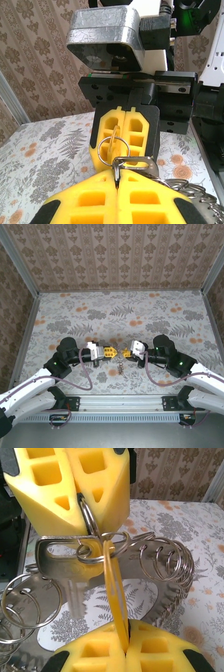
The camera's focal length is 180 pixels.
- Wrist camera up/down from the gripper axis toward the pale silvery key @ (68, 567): up
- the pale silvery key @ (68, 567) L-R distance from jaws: left by 24 mm
